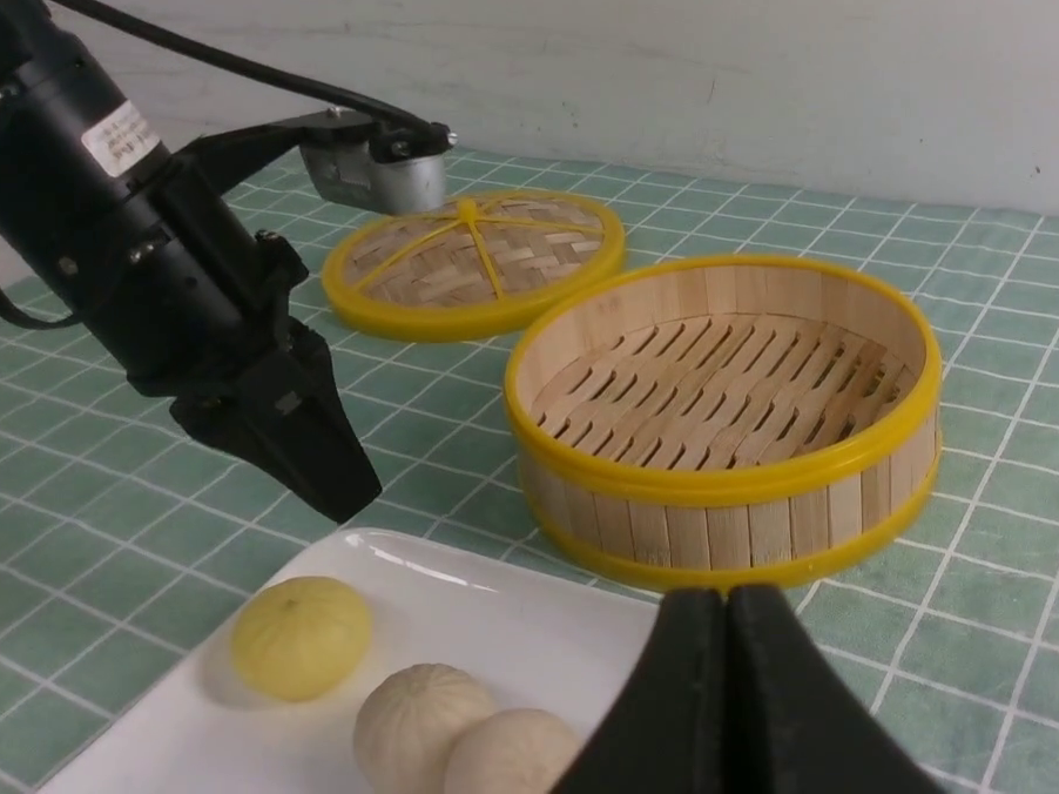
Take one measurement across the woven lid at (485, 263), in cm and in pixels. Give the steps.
True size ≈ 21.4 cm
Edge pixels: (331, 305), (622, 227)
Apparent size = √((622 − 331)² + (305 − 227)²) = 301 px
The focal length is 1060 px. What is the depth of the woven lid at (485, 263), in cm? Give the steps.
Distance = focal length × true size ÷ apparent size = 1060 × 21.4 ÷ 301 = 75.4 cm
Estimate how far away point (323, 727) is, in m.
0.438
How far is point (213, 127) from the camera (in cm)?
115.0
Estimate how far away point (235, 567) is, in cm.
54.7
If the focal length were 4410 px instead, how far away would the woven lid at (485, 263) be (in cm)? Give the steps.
Distance = focal length × true size ÷ apparent size = 4410 × 21.4 ÷ 301 = 313.5 cm
